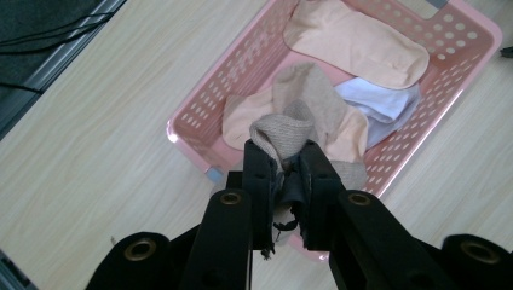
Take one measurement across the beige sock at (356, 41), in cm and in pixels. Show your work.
True size ~ 18.1 cm
Edges: (293, 15), (425, 70)
Apparent size = sqrt((425 - 293)**2 + (70 - 15)**2) = 143 px
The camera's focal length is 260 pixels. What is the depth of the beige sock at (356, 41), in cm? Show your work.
Distance from the camera = focal length * true size / apparent size = 260 * 18.1 / 143 = 32.9 cm
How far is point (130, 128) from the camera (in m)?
0.36
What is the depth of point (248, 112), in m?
0.34
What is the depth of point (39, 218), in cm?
35.6
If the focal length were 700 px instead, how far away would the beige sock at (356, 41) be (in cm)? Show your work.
Distance from the camera = focal length * true size / apparent size = 700 * 18.1 / 143 = 88.6 cm
